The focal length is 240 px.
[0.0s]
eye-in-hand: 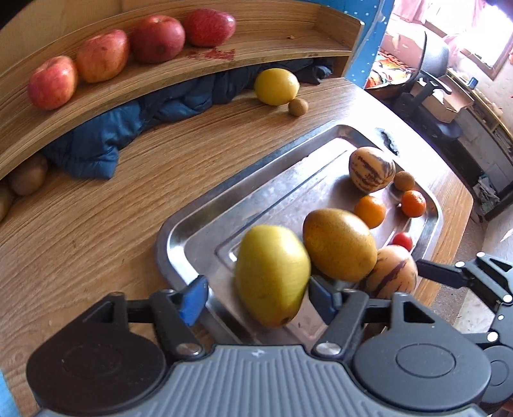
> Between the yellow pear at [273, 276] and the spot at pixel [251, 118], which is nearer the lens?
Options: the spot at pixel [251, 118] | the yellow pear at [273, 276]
the yellow pear at [273, 276]
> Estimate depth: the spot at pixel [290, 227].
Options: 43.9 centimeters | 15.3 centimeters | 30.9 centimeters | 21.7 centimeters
21.7 centimeters
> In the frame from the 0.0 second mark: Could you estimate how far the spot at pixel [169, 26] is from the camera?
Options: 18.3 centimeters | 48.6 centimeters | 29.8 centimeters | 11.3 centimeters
18.3 centimeters
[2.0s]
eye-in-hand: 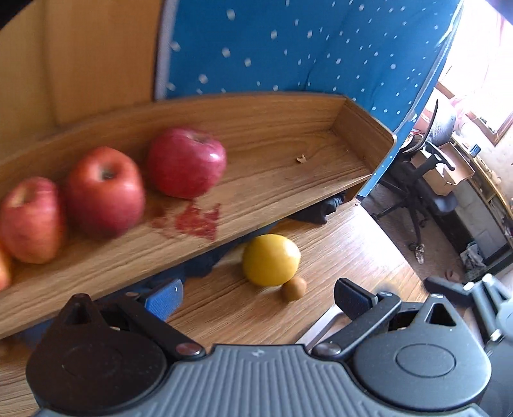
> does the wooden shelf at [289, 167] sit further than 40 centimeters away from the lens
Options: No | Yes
No
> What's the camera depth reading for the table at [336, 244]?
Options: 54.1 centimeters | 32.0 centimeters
32.0 centimeters
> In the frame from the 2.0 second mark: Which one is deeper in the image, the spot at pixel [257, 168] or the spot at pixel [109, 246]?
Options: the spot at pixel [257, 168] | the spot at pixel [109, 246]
the spot at pixel [257, 168]
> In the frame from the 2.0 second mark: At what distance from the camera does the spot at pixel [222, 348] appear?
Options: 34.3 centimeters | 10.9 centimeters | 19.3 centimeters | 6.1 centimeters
6.1 centimeters
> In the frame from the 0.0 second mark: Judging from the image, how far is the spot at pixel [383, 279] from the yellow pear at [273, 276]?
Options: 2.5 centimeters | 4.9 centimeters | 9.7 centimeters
9.7 centimeters
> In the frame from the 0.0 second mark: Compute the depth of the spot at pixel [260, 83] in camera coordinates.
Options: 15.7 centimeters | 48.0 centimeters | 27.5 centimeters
27.5 centimeters
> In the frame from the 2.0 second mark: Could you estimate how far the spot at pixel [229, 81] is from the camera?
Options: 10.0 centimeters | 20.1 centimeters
20.1 centimeters
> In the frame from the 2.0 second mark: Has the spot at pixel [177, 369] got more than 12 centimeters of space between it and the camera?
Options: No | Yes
No
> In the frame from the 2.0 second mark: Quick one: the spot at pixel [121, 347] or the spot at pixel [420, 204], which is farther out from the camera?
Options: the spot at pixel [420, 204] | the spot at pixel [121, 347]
the spot at pixel [420, 204]
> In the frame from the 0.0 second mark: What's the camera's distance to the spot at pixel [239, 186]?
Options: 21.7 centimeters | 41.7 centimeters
21.7 centimeters
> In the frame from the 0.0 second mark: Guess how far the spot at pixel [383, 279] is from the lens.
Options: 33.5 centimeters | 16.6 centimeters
16.6 centimeters
